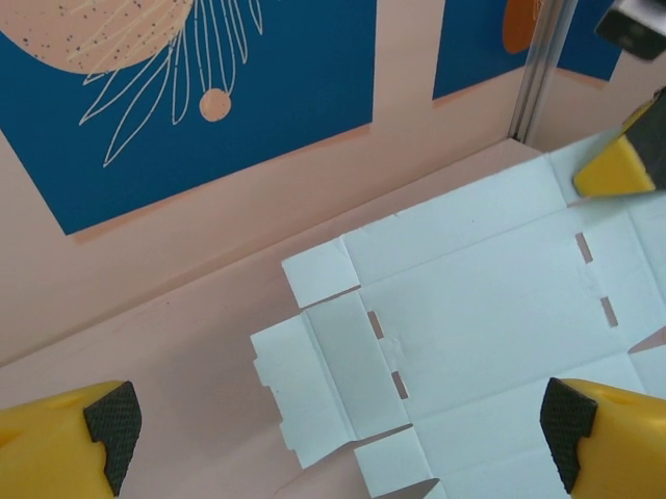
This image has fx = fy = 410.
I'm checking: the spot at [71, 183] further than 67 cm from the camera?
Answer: No.
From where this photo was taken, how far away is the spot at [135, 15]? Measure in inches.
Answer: 14.3 in.
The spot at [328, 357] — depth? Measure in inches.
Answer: 11.0 in.
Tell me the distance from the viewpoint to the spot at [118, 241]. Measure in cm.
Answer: 46.7 cm.
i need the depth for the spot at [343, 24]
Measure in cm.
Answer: 49.0 cm.
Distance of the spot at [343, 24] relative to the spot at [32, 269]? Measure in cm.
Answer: 44.5 cm.
